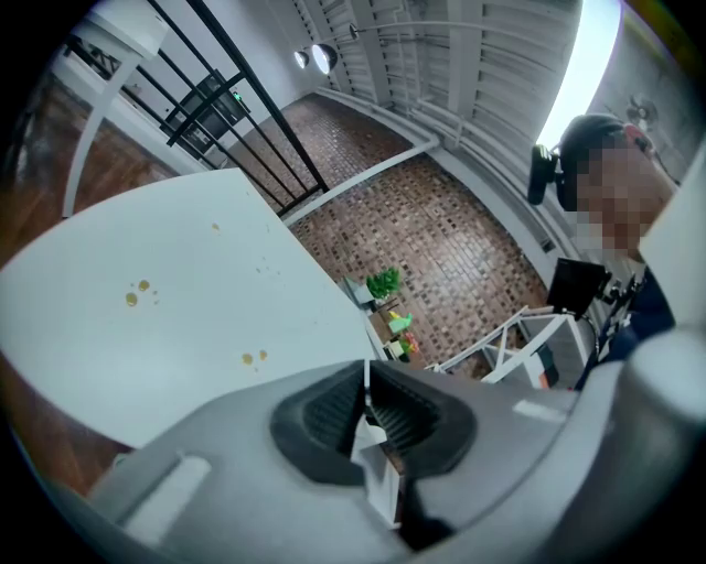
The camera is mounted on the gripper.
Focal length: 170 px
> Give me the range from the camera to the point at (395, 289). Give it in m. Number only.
0.90
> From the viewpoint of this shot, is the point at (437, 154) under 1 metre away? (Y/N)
N
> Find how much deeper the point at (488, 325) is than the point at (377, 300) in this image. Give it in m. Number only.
0.17
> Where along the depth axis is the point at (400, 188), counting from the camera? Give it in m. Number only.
1.78
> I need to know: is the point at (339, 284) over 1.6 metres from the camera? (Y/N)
N
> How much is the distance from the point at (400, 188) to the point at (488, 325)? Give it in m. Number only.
1.70
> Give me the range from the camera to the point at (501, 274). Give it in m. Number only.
1.31
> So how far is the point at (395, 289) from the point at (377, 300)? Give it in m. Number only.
0.21
